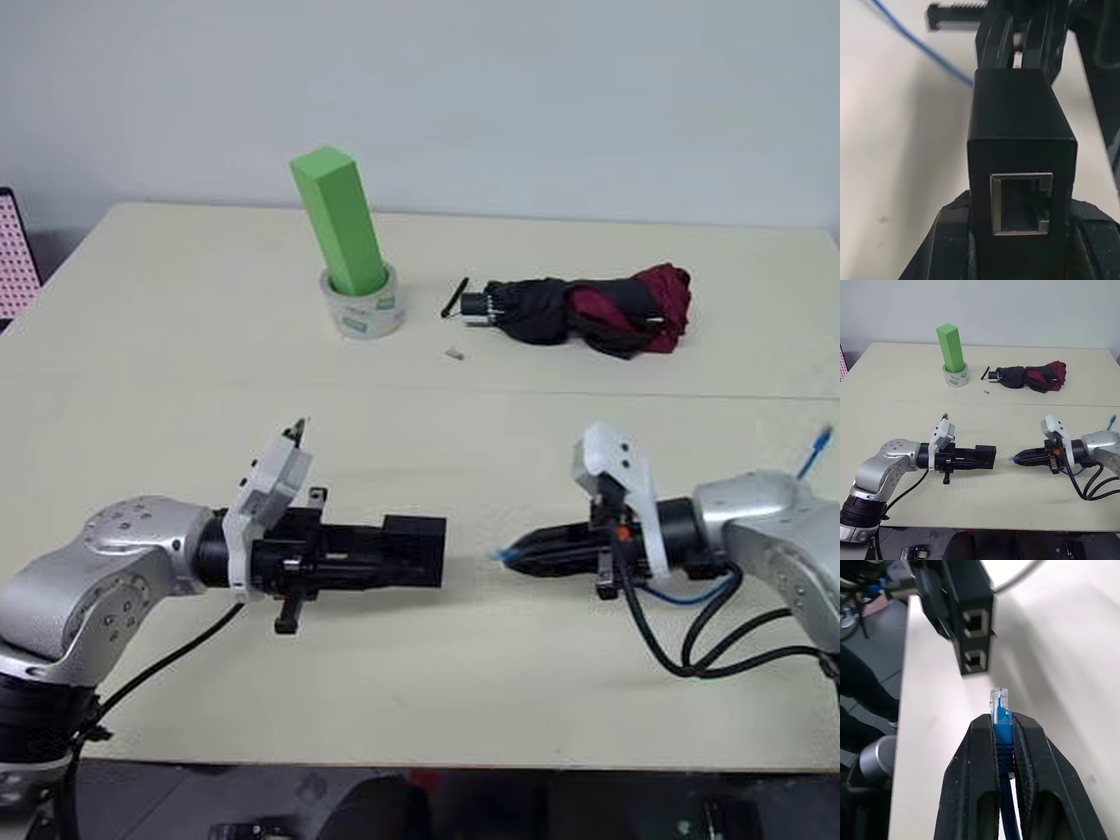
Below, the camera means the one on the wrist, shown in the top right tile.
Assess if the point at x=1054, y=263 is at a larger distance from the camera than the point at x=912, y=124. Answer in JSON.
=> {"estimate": false}
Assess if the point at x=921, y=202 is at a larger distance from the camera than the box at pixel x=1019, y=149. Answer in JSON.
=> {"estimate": true}
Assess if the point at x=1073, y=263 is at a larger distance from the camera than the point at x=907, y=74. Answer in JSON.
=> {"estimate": false}
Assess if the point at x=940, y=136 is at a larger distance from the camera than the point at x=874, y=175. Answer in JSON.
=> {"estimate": true}
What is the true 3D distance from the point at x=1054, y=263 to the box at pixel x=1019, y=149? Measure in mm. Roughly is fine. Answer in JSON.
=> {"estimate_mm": 24}
